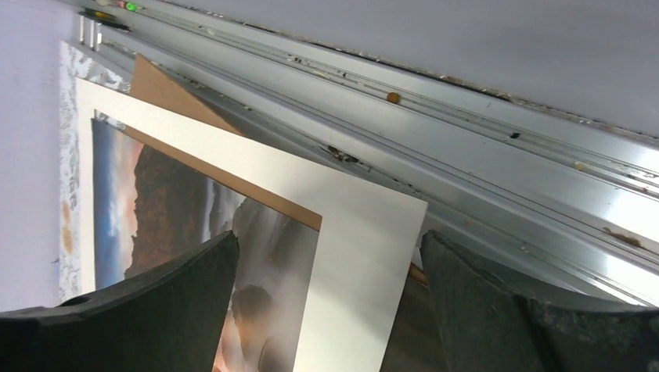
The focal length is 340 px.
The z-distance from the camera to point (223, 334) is 9 inches.
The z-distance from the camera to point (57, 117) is 17 inches.
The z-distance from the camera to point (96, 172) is 14 inches.
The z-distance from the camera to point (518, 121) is 6 inches.
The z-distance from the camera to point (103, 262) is 15 inches.
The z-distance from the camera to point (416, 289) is 6 inches.
